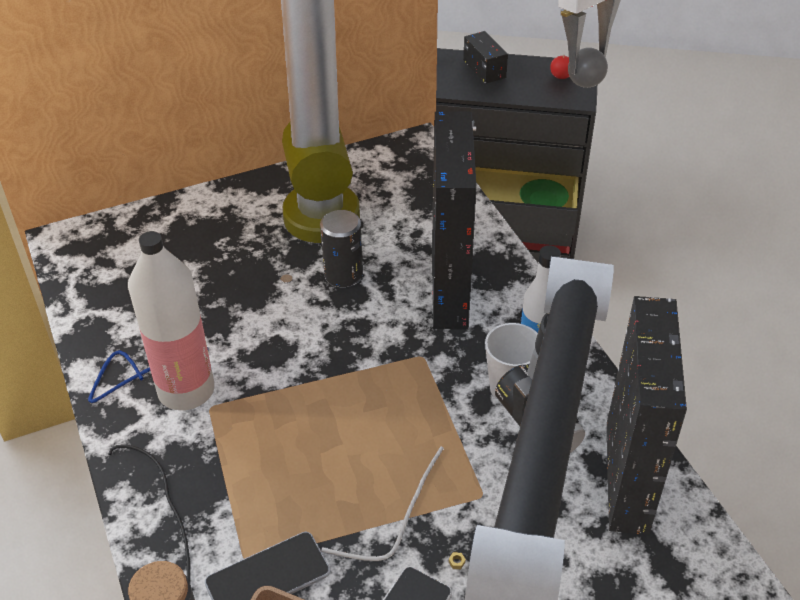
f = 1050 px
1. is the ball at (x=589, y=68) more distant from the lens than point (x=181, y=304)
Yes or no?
yes
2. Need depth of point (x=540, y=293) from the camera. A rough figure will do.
1.5 m
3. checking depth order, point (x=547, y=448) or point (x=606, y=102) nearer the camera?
point (x=547, y=448)
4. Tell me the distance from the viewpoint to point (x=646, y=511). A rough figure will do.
1.4 m
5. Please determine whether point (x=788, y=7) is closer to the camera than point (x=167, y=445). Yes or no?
no
